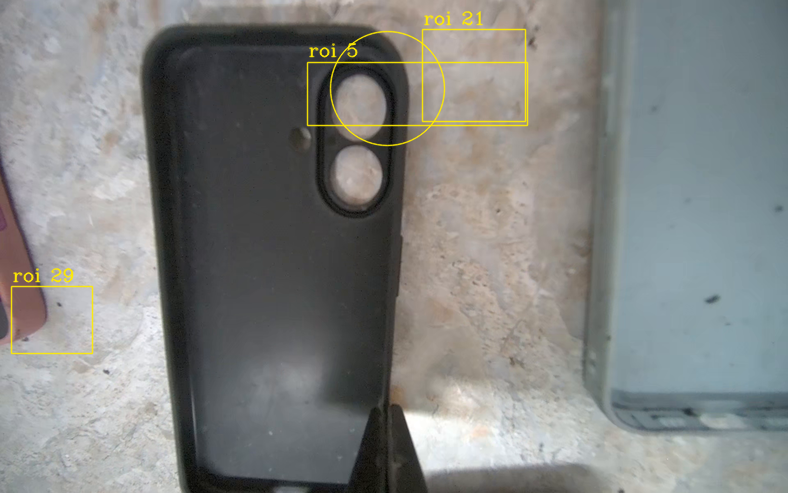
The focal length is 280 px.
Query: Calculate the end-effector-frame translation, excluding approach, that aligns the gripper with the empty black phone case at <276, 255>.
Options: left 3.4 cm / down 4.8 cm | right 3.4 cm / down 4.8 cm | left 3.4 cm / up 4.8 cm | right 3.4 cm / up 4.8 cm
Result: left 3.4 cm / up 4.8 cm
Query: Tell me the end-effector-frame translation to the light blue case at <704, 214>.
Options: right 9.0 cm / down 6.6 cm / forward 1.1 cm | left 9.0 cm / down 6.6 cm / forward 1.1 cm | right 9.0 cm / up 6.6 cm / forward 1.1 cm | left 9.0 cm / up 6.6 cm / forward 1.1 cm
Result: right 9.0 cm / up 6.6 cm / forward 1.1 cm
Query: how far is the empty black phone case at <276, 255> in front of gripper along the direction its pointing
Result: 2.5 cm
